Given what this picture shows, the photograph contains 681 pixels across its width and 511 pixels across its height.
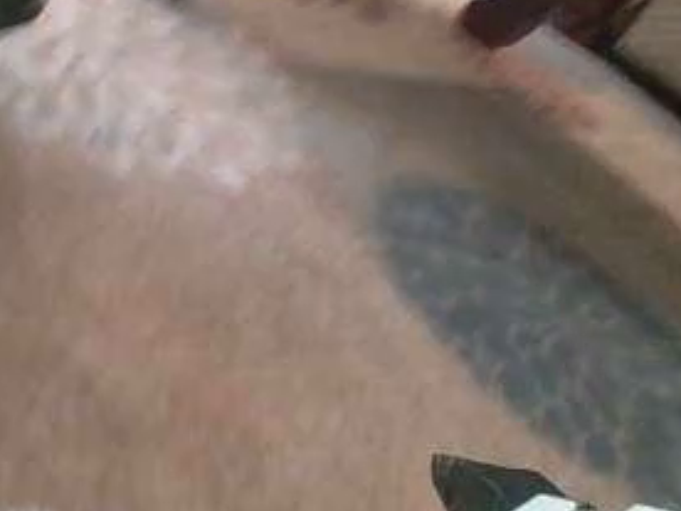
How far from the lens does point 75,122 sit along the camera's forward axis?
0.630 meters

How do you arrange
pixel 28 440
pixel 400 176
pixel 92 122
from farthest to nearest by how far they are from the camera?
pixel 400 176 > pixel 92 122 > pixel 28 440

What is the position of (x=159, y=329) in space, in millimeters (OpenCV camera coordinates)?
(-97, 39, 509)

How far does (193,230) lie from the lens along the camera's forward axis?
1.998 feet

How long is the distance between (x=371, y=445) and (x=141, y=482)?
0.161 metres

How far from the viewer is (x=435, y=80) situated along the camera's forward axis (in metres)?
1.201

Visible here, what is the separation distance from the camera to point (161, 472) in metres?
0.430

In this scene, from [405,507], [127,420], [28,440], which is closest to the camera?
[28,440]

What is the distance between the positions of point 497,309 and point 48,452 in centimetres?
45.2

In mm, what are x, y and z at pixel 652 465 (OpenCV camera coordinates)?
(212, 146, 723)

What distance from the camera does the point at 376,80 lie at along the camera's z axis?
1069 mm

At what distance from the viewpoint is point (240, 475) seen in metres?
0.460

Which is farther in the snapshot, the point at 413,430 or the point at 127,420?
the point at 413,430

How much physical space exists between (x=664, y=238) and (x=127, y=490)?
930 mm

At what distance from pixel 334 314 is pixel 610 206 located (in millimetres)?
649

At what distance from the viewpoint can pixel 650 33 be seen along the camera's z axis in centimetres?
186.2

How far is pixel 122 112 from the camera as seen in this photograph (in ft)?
2.223

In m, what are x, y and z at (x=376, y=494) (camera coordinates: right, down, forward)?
(0.017, 0.123, 0.511)

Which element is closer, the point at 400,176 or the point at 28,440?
the point at 28,440

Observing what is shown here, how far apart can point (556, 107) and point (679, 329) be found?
539 millimetres

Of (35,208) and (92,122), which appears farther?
(92,122)

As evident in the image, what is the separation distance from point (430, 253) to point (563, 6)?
1.273 m

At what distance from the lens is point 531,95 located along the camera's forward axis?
1.411m
